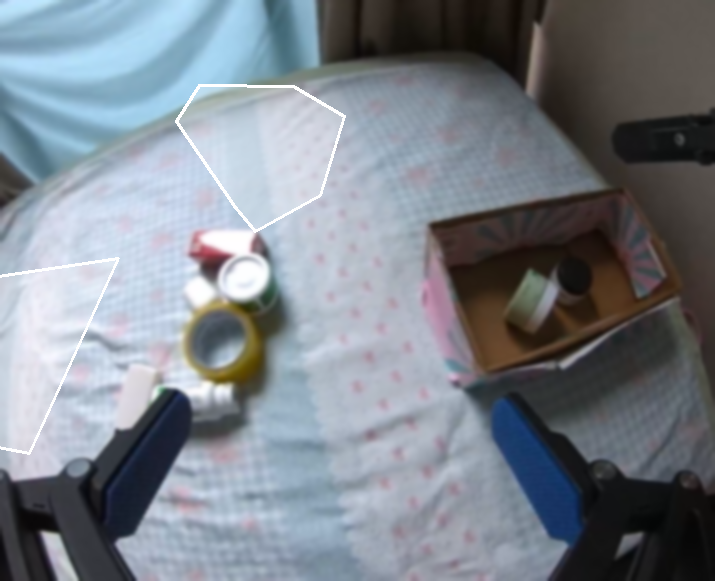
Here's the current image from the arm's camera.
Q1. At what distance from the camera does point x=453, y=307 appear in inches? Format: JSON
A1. {"answer_in": 13.4}

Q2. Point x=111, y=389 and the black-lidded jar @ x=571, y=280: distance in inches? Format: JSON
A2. {"answer_in": 25.5}

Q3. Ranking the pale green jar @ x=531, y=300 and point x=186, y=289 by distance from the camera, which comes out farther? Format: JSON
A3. {"answer": "point x=186, y=289"}

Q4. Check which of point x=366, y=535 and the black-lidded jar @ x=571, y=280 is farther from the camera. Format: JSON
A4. {"answer": "black-lidded jar @ x=571, y=280"}

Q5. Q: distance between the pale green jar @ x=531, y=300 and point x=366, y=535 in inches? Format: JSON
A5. {"answer_in": 12.5}

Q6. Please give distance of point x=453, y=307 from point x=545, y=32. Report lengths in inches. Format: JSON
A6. {"answer_in": 33.7}

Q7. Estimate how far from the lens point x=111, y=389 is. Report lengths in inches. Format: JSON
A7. {"answer_in": 16.3}

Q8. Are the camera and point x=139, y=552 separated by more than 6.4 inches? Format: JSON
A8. {"answer": true}

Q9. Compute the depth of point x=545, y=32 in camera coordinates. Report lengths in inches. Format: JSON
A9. {"answer_in": 25.6}

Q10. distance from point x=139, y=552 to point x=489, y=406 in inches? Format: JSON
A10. {"answer_in": 19.3}

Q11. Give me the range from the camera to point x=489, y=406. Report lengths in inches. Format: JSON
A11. {"answer_in": 15.0}

